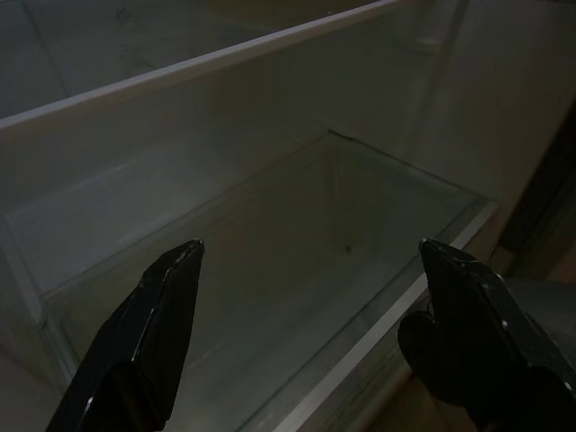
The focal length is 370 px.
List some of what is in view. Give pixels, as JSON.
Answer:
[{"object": "bottom shelf", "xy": [297, 271]}]

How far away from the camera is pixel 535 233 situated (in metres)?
0.405

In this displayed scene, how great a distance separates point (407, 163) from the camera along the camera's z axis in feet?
1.557

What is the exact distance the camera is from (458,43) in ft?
1.171

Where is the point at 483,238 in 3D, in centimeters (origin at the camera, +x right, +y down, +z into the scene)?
(22.2, 2.6, 42.1)

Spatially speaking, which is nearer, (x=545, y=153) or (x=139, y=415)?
(x=139, y=415)

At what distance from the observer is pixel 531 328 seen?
2.71 inches

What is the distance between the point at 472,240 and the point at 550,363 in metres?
0.369

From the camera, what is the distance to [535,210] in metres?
0.394

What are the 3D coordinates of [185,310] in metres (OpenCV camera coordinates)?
(-0.026, 0.023, 0.090)

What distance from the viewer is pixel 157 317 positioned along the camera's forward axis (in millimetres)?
73

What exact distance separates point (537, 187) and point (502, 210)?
4.4 cm

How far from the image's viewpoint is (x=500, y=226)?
16.59 inches

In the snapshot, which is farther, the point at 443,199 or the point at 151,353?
the point at 443,199

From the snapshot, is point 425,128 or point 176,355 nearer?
point 176,355

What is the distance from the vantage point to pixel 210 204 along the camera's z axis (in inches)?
18.96
